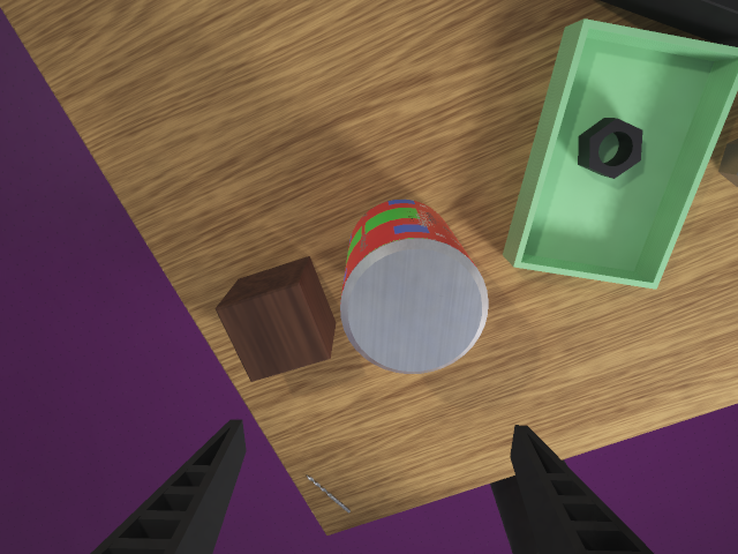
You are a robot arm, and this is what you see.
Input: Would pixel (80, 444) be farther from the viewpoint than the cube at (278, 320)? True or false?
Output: True
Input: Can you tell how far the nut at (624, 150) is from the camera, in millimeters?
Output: 291
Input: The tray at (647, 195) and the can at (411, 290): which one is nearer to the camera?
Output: can
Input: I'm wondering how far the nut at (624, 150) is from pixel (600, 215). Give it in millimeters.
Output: 45
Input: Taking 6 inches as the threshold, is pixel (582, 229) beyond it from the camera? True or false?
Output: True
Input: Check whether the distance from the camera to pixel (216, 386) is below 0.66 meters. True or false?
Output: False
